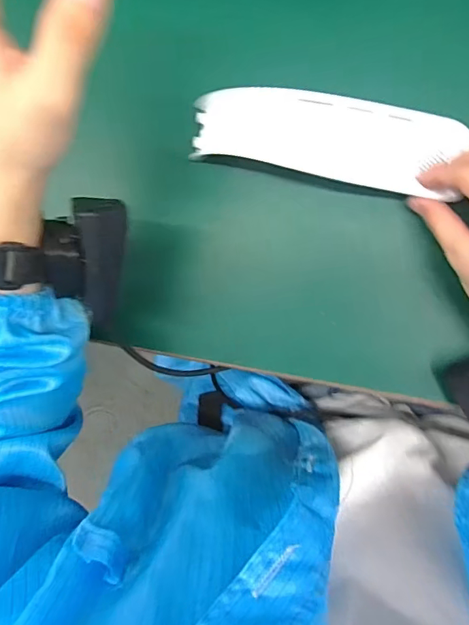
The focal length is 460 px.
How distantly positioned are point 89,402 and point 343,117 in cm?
109.7

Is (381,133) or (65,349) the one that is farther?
(381,133)

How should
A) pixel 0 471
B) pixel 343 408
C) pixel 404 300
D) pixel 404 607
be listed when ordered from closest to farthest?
pixel 404 607 → pixel 0 471 → pixel 404 300 → pixel 343 408

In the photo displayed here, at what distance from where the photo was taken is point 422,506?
315mm

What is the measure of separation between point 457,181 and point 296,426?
0.23 meters

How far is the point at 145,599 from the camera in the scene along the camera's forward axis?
208 mm

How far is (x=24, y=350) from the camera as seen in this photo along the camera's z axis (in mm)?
269

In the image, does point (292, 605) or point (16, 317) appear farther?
point (16, 317)

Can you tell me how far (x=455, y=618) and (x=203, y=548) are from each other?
0.426 ft

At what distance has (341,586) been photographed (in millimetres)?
246

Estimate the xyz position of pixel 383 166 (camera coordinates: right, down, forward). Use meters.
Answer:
(0.102, -0.100, 0.311)

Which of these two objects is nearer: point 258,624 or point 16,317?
point 258,624

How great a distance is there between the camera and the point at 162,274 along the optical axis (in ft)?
1.36

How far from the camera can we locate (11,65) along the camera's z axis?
0.642ft

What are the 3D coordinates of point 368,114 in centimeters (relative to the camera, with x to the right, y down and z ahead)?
(8.9, -13.1, 30.0)

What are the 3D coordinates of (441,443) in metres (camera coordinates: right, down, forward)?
(0.178, 0.112, 0.398)

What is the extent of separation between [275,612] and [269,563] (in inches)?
0.70

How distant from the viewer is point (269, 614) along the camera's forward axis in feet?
0.62

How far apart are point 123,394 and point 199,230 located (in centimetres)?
91.6

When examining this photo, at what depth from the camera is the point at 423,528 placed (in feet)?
0.97

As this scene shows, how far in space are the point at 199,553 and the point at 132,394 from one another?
1.04 m

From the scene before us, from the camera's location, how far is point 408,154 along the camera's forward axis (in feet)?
1.01

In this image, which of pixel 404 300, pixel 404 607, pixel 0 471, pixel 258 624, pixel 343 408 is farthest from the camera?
pixel 343 408
